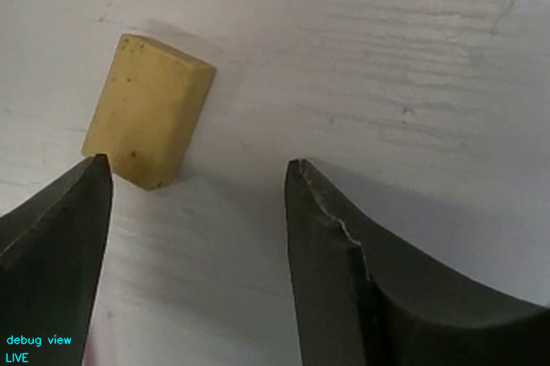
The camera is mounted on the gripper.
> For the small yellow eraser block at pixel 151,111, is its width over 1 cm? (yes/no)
yes
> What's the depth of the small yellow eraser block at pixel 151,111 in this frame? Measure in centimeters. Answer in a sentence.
That's 15.6 cm.
